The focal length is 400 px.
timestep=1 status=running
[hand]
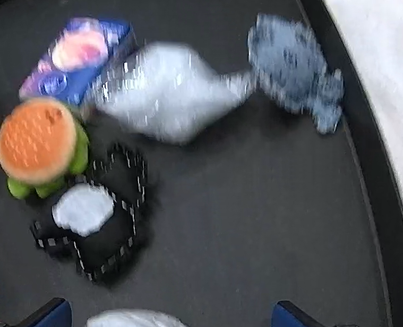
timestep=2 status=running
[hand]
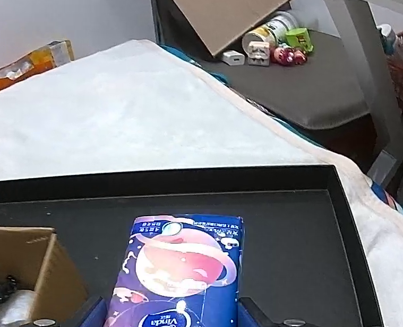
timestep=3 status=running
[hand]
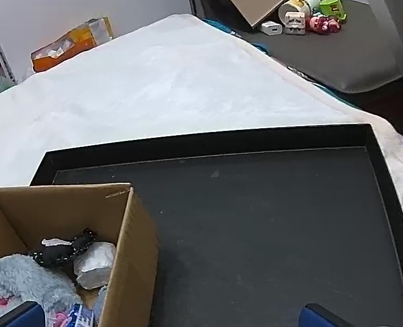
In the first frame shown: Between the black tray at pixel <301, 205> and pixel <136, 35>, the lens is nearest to the black tray at pixel <301, 205>.
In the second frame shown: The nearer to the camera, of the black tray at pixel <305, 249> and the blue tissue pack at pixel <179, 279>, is the blue tissue pack.
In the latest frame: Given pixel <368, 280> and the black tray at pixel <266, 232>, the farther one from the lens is the black tray at pixel <266, 232>.
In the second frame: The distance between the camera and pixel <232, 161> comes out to 48.2 cm.
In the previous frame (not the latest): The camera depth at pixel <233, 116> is 55.6 cm.
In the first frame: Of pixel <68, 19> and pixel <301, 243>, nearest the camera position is pixel <301, 243>.
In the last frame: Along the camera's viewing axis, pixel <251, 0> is 81.5 cm out.
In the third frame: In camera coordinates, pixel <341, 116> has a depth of 50.0 cm.
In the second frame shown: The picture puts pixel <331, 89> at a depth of 69.0 cm.
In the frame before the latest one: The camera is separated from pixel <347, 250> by 35.2 cm.
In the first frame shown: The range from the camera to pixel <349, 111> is 20.1 cm.
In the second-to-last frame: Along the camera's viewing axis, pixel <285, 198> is 41.7 cm out.
